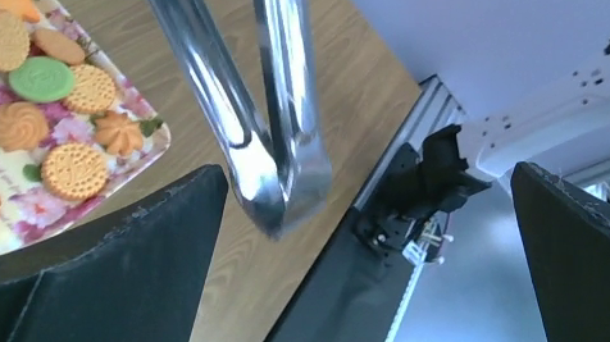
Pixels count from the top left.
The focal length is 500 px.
Operator: If you cut out the swirly cookie seen at (118, 133) and the orange swirl cookie seen at (13, 124) and pasted them in a row reversing their left-to-right order, which would be leftmost, the orange swirl cookie seen at (13, 124) or the swirly cookie seen at (118, 133)?
Robot: the swirly cookie
Operator: In the camera's view, which way would the swirly cookie seen at (118, 133) need to slide to line up with the orange swirl cookie seen at (13, 124): left or right?
Robot: left
Operator: If you cut the picture in two and binned the half with the part of the flowered tray seen at (32, 217), which half, left or right, did you bin?
Robot: left
